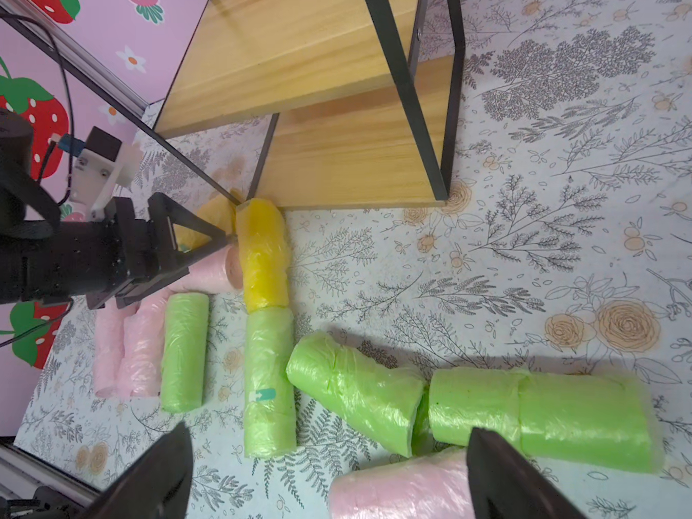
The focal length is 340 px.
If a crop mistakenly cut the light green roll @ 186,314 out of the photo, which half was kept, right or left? right
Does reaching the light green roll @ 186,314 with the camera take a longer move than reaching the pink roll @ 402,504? yes
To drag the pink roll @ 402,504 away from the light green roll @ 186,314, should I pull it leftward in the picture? no
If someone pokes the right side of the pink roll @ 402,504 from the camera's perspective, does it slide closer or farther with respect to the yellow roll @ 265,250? closer
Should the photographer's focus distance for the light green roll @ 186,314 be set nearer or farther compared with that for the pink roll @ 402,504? farther
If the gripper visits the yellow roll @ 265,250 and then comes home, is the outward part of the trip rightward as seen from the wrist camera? no
